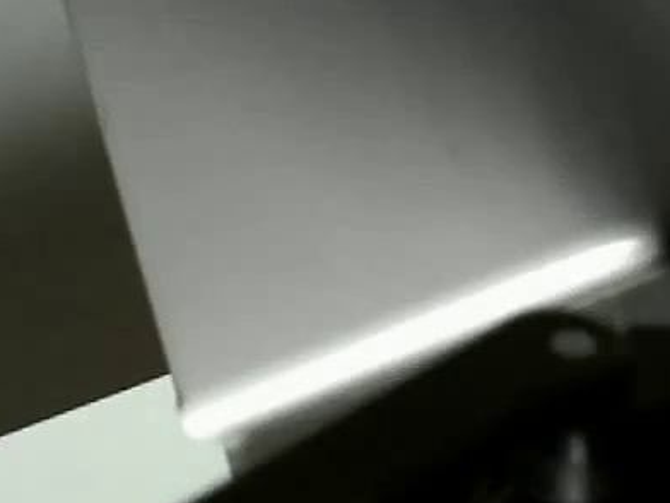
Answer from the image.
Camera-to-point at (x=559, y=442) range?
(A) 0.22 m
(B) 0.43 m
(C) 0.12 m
C
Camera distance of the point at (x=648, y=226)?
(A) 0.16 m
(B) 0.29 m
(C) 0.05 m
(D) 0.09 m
A
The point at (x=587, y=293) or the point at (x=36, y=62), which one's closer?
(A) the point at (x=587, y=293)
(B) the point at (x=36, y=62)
A
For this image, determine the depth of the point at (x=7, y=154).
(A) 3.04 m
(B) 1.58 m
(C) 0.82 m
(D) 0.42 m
B
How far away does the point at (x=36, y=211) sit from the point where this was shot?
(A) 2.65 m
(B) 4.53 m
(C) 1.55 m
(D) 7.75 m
C
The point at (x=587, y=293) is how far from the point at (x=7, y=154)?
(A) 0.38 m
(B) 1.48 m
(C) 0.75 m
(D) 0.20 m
B
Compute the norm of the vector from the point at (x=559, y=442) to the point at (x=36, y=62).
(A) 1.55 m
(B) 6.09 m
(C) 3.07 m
A
